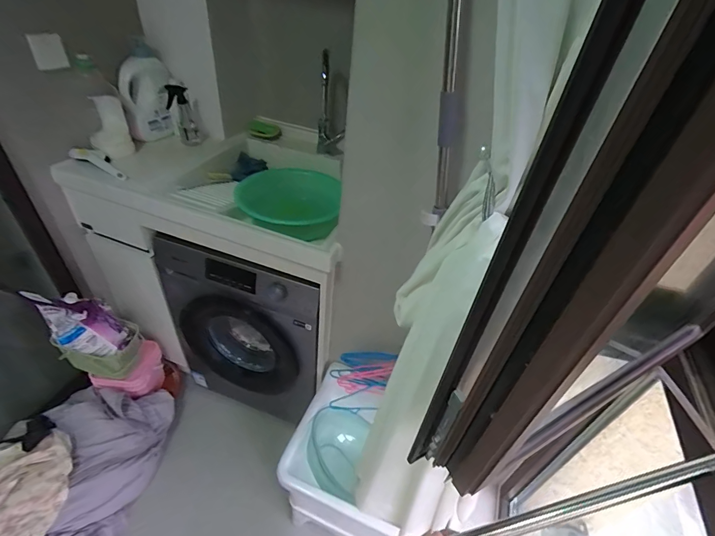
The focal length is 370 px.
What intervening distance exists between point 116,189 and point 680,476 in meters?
1.303

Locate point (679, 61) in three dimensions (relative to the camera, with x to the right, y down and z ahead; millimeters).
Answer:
(149, -95, 172)

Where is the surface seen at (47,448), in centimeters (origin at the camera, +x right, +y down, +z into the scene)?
(-95.9, 56.0, 114.9)

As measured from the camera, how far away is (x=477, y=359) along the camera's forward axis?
33.8cm

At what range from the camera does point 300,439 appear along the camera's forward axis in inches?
42.44

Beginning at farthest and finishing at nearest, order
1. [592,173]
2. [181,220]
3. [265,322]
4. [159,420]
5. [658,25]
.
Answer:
[159,420], [265,322], [181,220], [592,173], [658,25]

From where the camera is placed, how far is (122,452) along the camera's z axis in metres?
1.238

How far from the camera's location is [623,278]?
0.706 ft

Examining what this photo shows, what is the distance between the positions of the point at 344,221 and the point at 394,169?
223 mm

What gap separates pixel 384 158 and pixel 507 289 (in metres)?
0.739

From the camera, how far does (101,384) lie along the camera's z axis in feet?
4.335

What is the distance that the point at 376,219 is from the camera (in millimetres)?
1132

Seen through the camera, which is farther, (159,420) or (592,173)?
(159,420)

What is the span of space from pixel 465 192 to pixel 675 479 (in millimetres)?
361

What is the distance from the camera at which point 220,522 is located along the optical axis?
1.260 metres

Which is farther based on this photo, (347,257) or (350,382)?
(347,257)

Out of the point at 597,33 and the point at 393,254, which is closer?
the point at 597,33

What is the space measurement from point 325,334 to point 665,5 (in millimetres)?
1055

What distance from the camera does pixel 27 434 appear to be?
1.246 metres

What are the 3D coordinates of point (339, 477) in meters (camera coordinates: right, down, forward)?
(-0.056, 0.671, 1.187)

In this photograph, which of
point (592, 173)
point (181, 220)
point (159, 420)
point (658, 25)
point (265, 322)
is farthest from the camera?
point (159, 420)

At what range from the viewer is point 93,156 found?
1.088 metres

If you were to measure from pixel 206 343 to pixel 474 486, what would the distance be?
109.0 centimetres
